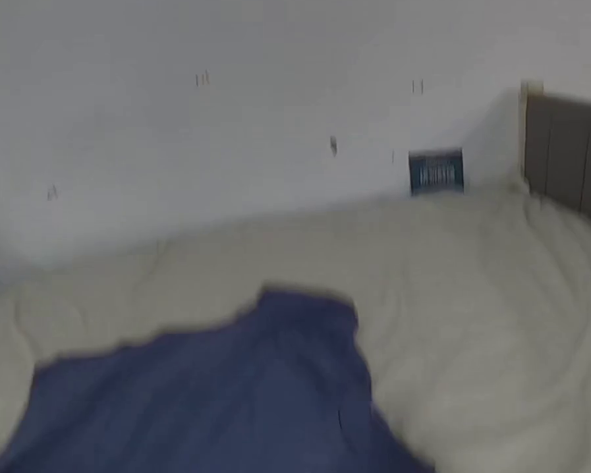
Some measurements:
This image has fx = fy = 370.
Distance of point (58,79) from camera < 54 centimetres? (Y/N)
N.

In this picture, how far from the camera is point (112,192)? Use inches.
Point (112,192) sits about 46.4 inches away.

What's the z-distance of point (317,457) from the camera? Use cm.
It's roughly 35.4 centimetres from the lens.

